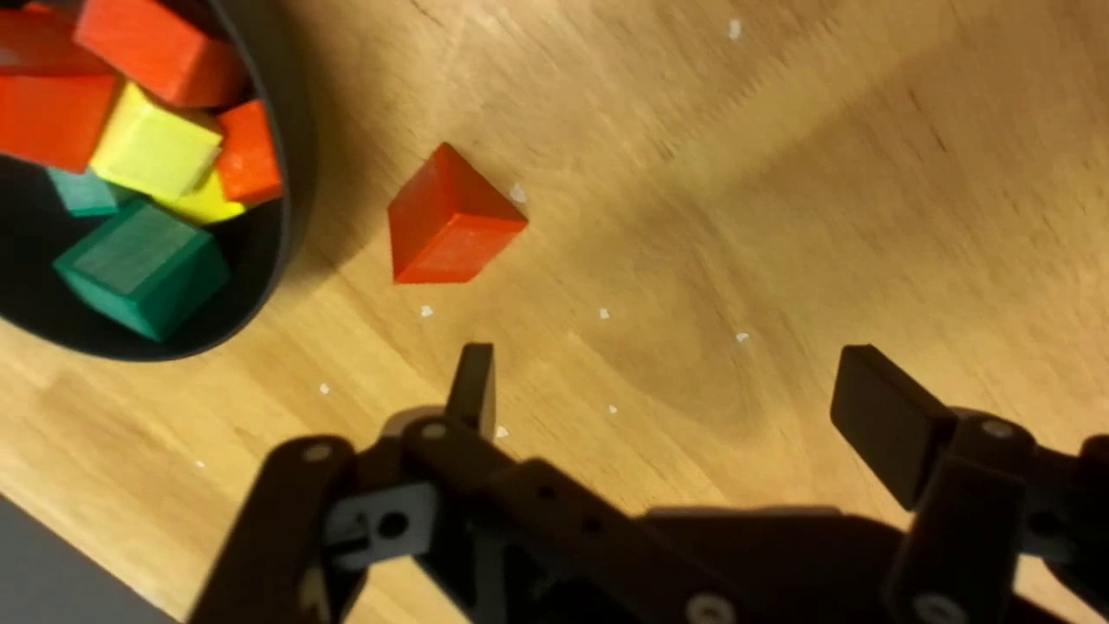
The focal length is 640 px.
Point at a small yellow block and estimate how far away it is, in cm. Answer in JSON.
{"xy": [156, 154], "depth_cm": 22.6}
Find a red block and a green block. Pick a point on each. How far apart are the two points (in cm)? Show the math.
Red block: pixel (456, 222), depth ≈ 22.1 cm
Green block: pixel (144, 269), depth ≈ 23.4 cm
Gap in the image plane ≈ 11.8 cm
Depth gap = 23.4 - 22.1 = 1.3 cm
Distance = sqrt(gap in the image plane^2 + depth gap^2) = sqrt(11.8^2 + 1.3^2) = 11.9 cm
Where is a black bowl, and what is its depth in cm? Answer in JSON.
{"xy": [260, 237], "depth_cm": 26.4}
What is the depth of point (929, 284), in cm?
24.6
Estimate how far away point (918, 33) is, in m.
0.21
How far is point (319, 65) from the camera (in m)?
0.24
